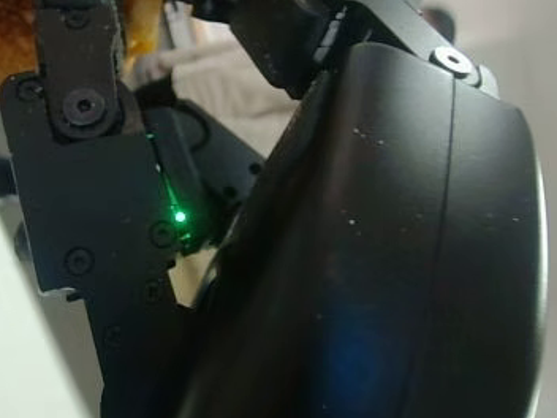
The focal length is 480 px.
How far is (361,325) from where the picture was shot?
2.36 inches

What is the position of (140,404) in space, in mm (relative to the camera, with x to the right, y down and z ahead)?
(-20, 28, 70)

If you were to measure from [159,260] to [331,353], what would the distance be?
2.9 cm

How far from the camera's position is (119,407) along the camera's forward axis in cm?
7.0

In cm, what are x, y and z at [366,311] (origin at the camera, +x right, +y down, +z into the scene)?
(1.0, 1.2, 6.1)

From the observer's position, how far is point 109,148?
72 mm

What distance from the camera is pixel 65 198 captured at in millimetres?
70

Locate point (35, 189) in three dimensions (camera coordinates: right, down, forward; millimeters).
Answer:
(-37, -3, 69)

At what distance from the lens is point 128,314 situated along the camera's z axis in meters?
0.071

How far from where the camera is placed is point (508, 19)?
232.2 centimetres

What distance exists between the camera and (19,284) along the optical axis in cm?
58.0

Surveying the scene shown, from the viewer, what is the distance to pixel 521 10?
228.1 centimetres

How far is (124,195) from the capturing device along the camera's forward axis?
0.072 meters
